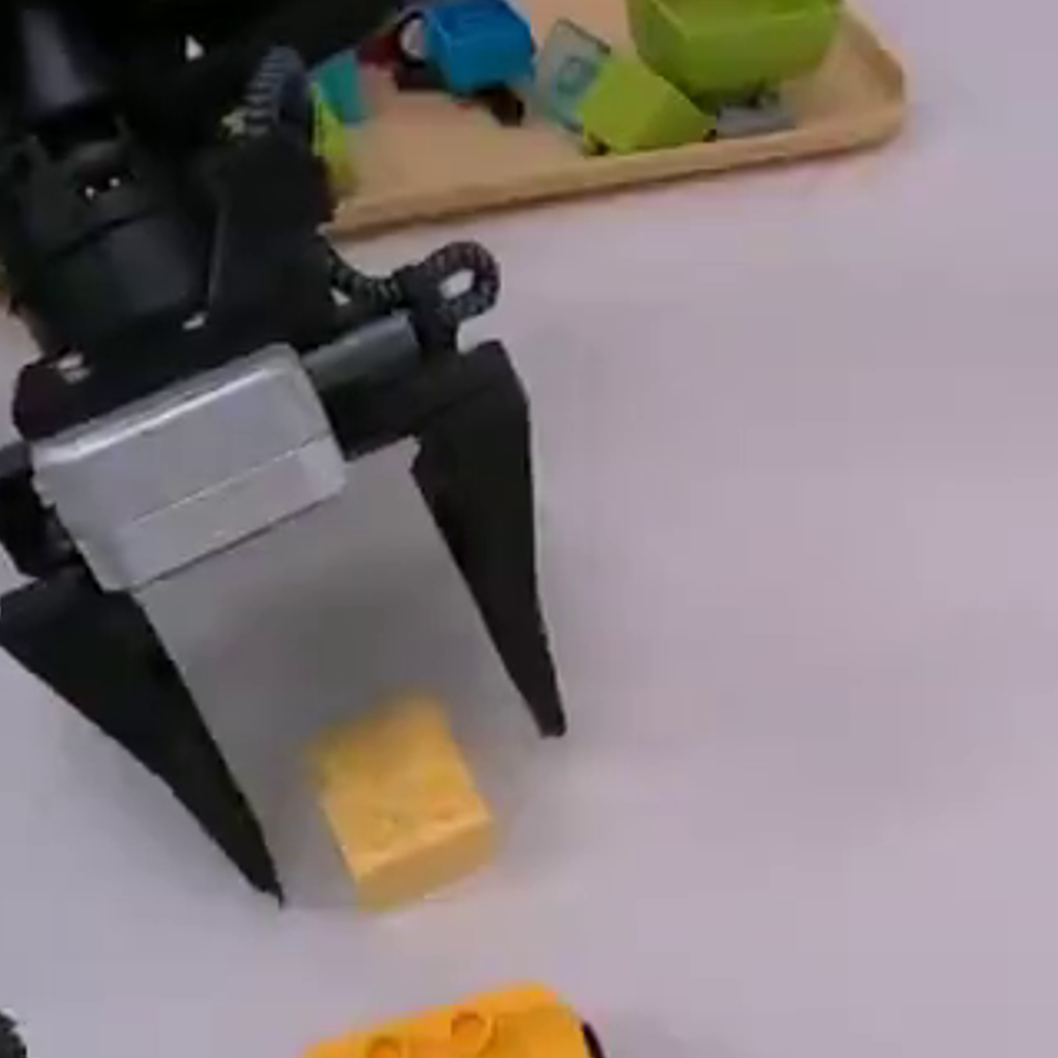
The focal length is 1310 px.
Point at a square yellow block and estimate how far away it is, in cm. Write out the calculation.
Position in the image: (406, 810)
Edges: (362, 722), (439, 887)
Size in pixels = sqrt((439 - 362)^2 + (887 - 722)^2) = 182 px
True size ≈ 4.0 cm
Distance = focal length * true size / size in pixels = 1310 * 4.0 / 182 = 28.8 cm
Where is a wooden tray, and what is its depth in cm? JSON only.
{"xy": [432, 157], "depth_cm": 47.0}
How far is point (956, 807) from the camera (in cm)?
30.3
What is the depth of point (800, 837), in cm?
29.7
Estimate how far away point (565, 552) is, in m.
0.352
